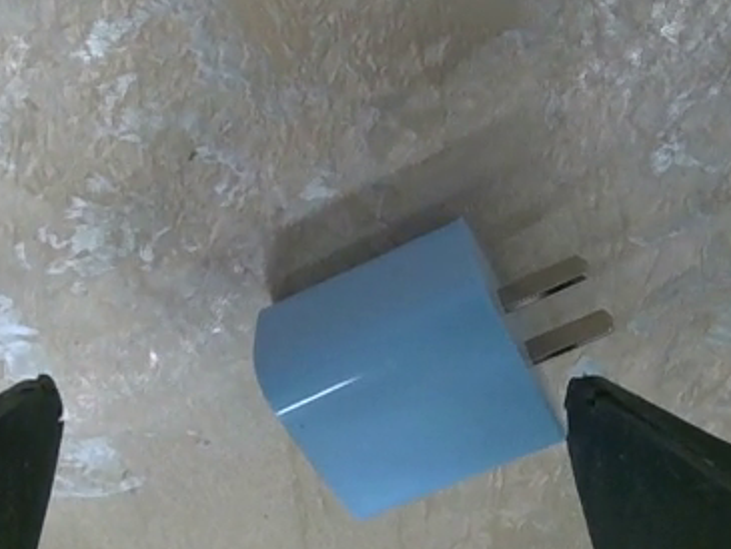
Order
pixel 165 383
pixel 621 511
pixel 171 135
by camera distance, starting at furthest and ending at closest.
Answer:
pixel 165 383 > pixel 171 135 > pixel 621 511

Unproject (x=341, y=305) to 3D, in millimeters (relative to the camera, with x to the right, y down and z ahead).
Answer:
(-4, 5, 150)

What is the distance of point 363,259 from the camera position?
164mm

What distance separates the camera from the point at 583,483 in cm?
14.8

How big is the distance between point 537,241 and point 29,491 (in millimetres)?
98

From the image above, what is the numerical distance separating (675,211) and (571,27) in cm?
4.1

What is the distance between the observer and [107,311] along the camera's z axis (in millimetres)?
169

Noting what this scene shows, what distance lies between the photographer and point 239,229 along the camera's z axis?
0.16 metres

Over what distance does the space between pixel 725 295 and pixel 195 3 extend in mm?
112

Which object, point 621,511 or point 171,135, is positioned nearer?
point 621,511

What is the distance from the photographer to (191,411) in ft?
0.60

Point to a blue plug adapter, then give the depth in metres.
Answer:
(401, 367), 0.143 metres

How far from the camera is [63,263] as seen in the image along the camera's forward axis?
163 mm

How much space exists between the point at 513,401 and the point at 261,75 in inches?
2.71

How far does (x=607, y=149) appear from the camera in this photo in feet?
0.51

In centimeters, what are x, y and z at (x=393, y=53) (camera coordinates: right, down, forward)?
(0.4, -3.7, 14.4)

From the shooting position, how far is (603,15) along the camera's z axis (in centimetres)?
14.2
